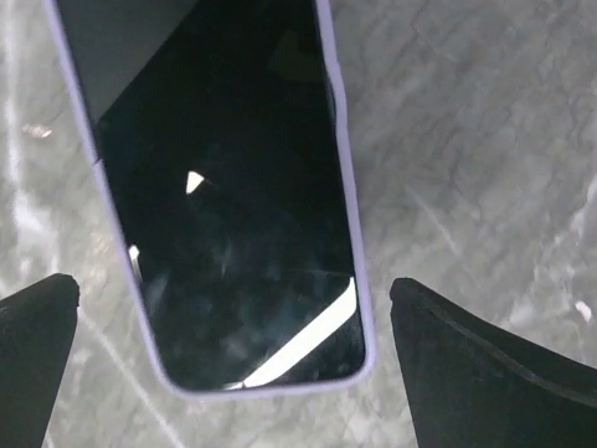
Question: Teleop check — nudging the hand 0.03 metres forward, would it still be short of the phone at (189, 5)?
Answer: yes

Question: Operator question: is the phone to the gripper's left in this view?
Answer: yes

